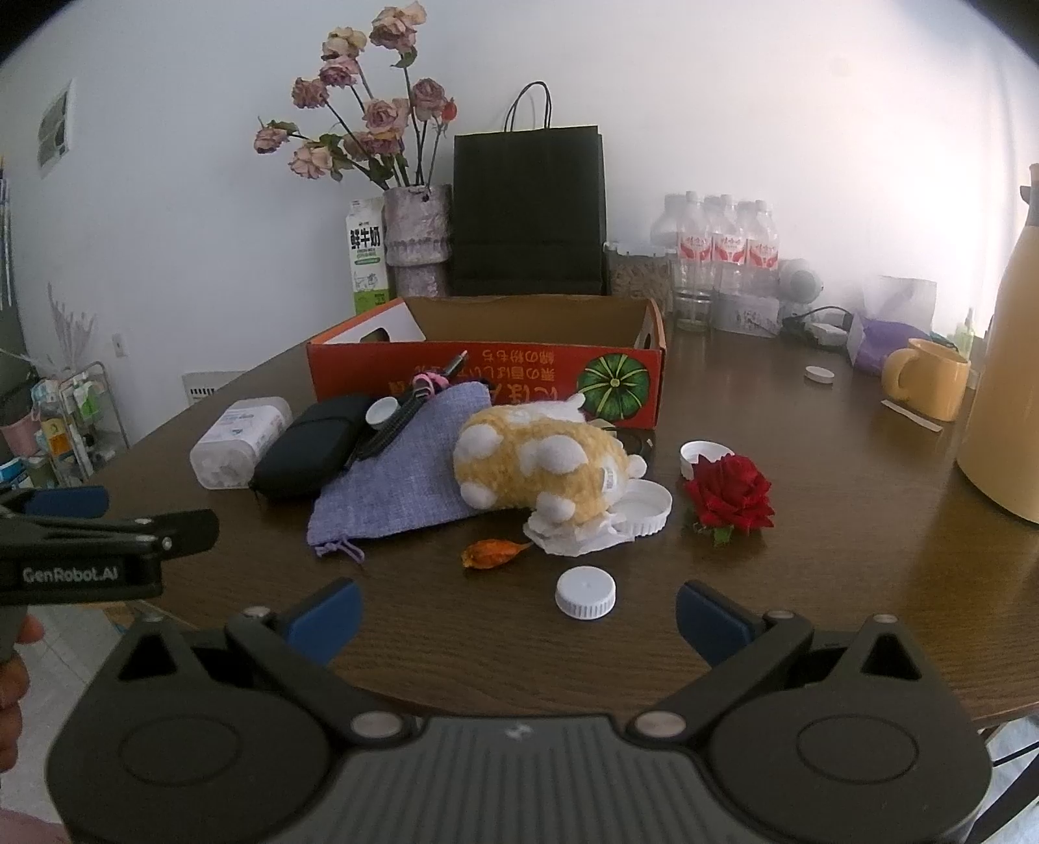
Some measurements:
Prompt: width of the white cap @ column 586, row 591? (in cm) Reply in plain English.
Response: The span of the white cap @ column 586, row 591 from edge to edge is 3.1 centimetres.

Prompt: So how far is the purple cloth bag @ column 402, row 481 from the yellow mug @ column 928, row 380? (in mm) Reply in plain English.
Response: The Euclidean distance from the purple cloth bag @ column 402, row 481 to the yellow mug @ column 928, row 380 measures 584 millimetres.

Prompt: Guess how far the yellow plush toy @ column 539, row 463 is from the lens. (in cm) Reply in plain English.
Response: Relative to the camera, the yellow plush toy @ column 539, row 463 sits at a depth of 25.0 centimetres.

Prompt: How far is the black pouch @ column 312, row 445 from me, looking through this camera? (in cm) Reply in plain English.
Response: The black pouch @ column 312, row 445 appears at a camera distance of 33.5 centimetres.

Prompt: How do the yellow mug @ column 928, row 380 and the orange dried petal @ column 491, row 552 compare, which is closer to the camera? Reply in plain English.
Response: Measured from the camera, the closer of the yellow mug @ column 928, row 380 and the orange dried petal @ column 491, row 552 is the orange dried petal.

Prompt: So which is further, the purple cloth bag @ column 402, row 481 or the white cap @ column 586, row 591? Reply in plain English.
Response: In terms of distance to the camera, between the purple cloth bag @ column 402, row 481 and the white cap @ column 586, row 591 the larger belongs to the purple cloth bag.

